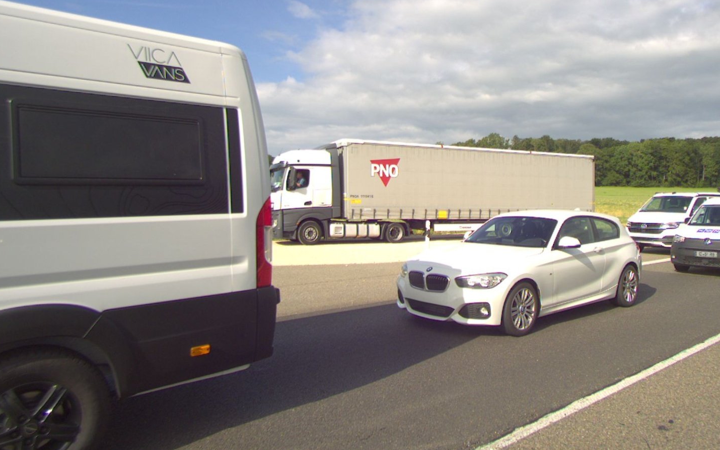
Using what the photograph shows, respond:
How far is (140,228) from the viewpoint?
9.68 ft

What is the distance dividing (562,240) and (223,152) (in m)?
4.54

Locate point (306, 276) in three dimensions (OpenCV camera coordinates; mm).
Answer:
(-1080, 1022, 10502)

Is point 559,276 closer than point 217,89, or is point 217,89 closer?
point 217,89

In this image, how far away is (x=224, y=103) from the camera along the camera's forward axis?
10.7ft

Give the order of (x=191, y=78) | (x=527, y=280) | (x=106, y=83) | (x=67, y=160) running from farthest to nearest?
(x=527, y=280)
(x=67, y=160)
(x=191, y=78)
(x=106, y=83)

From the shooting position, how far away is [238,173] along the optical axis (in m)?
3.28

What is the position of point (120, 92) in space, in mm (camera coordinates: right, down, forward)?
(-1342, -719, 2907)

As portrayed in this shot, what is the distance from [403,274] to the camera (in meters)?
6.51

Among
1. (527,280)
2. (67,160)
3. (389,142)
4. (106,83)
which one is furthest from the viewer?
(389,142)

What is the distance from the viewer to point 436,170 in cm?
2148

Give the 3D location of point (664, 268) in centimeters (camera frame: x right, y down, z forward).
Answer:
(738, 102, 1162)

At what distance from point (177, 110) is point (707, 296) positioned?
8.43m

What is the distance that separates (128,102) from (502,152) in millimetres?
21457

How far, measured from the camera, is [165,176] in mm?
3008

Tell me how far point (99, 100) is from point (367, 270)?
887 cm

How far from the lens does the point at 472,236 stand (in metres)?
7.27

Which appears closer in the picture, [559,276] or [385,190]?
[559,276]

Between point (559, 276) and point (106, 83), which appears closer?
point (106, 83)

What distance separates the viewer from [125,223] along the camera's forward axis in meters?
2.90

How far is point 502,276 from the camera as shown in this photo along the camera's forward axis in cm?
548

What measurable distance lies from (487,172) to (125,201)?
821 inches

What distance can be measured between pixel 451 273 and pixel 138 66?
150 inches
